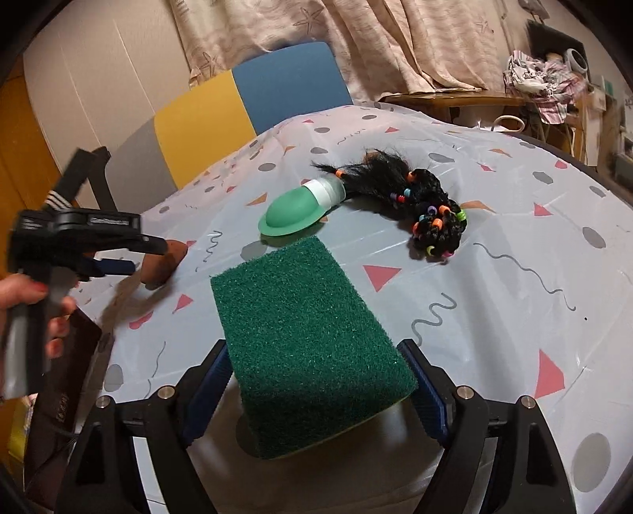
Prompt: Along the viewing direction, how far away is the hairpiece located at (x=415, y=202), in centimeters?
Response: Approx. 16.8 centimeters

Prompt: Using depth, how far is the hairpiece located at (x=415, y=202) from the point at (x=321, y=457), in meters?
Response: Approx. 0.176 meters

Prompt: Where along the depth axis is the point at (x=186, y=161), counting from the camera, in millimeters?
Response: Approx. 770 millimeters

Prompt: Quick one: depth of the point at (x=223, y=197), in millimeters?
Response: Approx. 432 millimeters

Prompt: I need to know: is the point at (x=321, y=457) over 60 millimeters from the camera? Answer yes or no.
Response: Yes

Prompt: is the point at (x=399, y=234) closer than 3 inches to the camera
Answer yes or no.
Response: No

